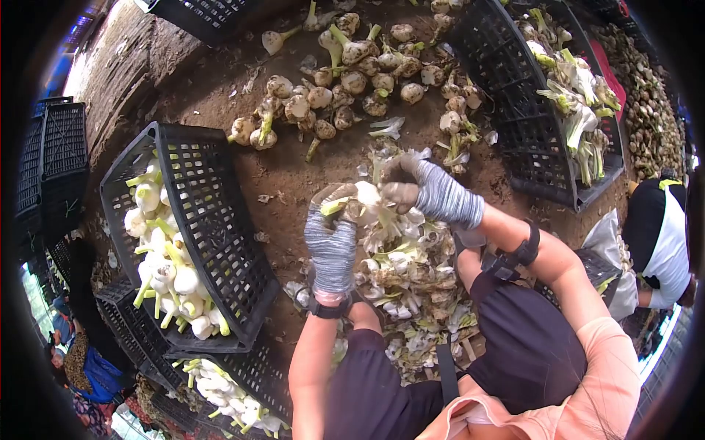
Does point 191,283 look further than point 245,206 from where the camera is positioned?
No

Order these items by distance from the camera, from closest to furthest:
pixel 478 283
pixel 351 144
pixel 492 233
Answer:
pixel 492 233 < pixel 478 283 < pixel 351 144

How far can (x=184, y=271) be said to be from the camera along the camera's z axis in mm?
287

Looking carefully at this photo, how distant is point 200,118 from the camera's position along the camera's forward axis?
42.8 centimetres

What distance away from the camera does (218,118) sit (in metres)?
0.44

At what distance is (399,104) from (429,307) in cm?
49.2

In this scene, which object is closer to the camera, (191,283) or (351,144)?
(191,283)

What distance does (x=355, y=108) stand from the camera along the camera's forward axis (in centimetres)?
43.2

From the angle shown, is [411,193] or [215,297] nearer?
[411,193]

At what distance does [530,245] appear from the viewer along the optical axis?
24.8 cm

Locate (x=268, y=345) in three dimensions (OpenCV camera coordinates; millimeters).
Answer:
(-286, 379, 585)

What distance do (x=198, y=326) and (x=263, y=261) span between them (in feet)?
0.78

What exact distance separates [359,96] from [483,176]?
13.70 inches

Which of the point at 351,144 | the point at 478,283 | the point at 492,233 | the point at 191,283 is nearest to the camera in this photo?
the point at 492,233

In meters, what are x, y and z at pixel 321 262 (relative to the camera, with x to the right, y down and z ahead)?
(-0.049, 0.049, 0.281)

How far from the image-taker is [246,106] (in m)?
0.43

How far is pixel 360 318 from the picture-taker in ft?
1.57

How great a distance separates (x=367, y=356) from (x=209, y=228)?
366 mm

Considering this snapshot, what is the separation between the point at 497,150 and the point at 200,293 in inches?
28.34

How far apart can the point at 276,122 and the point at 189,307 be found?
417 mm

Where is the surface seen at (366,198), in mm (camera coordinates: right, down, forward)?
(8, -33, 295)

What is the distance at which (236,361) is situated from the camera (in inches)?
17.08

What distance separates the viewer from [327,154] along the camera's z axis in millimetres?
470
